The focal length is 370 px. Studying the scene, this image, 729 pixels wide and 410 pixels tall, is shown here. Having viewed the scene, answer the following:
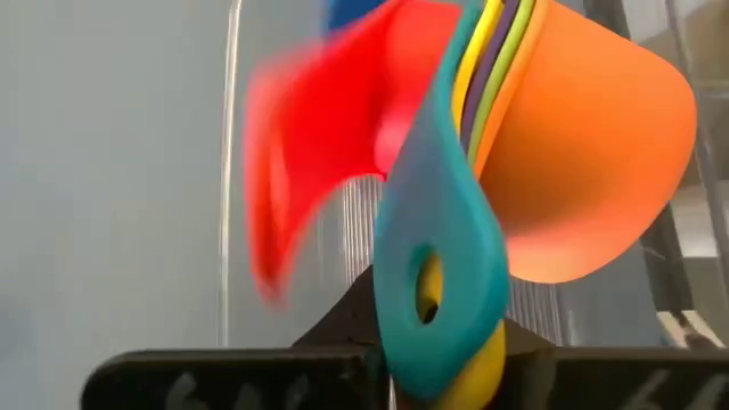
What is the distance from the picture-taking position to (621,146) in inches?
3.69

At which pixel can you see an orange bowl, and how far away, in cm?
(592, 171), 9.4 cm

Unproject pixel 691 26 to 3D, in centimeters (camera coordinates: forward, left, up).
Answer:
(21.3, -18.9, 10.6)

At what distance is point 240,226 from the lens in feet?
0.787

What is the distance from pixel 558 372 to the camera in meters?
0.035

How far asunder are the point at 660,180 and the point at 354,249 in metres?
0.157

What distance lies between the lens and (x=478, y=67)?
0.077 m

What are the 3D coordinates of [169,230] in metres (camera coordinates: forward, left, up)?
(0.248, 0.134, -0.015)

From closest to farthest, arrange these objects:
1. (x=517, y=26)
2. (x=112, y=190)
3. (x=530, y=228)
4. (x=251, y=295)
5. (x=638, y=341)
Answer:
1. (x=517, y=26)
2. (x=530, y=228)
3. (x=638, y=341)
4. (x=251, y=295)
5. (x=112, y=190)

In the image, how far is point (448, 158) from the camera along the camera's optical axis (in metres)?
0.062

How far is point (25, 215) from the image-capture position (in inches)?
10.55

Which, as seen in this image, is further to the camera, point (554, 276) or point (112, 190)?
point (112, 190)

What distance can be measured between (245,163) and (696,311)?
0.273 meters

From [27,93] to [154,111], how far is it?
0.114 m

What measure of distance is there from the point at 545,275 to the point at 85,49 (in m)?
0.350

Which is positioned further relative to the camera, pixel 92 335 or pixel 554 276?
pixel 92 335

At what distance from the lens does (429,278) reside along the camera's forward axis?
63 millimetres

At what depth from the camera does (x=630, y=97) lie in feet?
0.303

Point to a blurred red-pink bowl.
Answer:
[309, 171]

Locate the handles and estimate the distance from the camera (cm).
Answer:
(439, 284), 6.1 cm
